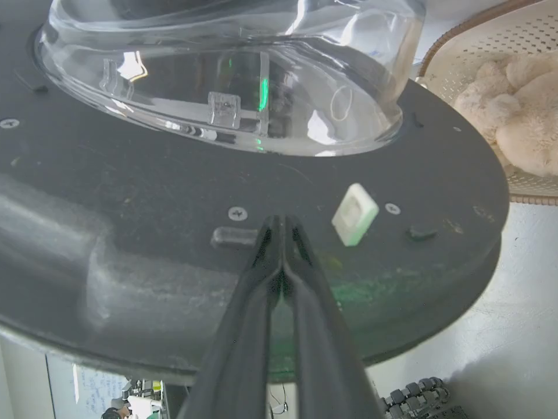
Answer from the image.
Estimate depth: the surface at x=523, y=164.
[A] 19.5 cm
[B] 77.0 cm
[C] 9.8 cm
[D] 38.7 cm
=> D
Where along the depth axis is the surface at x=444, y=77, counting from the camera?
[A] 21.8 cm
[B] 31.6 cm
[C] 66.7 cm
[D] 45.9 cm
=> D
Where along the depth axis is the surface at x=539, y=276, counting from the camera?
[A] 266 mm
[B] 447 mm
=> B
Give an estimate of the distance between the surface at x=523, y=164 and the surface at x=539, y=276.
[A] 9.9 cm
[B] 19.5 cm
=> B
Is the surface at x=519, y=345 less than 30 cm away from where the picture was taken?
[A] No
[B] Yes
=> A
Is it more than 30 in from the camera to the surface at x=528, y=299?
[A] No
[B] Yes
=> A
